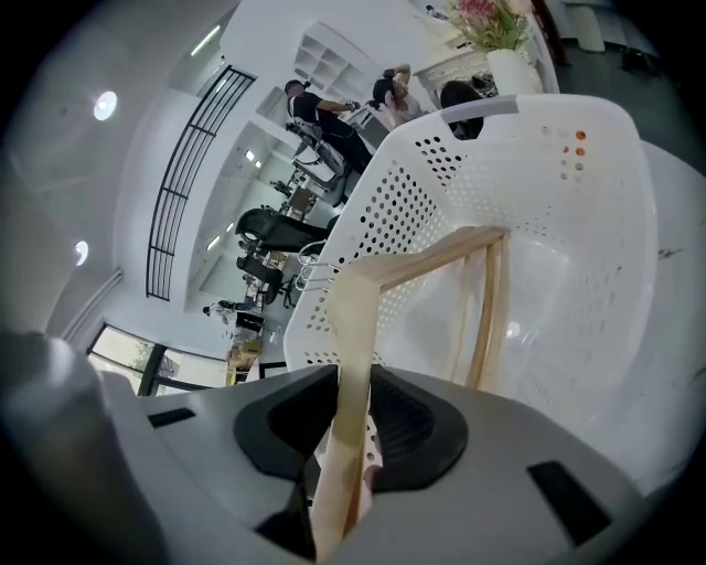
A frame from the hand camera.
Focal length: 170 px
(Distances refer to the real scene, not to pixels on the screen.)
Prompt: how far the spot at (428, 222) from the spot at (270, 301)
Response: 279 cm

Prompt: Now determine: the spot at (342, 237) or the spot at (428, 222), which is farther from the camera?
Response: the spot at (428, 222)

Prompt: I'd like to know the distance between the spot at (285, 246) and the spot at (427, 224).
Response: 107 cm

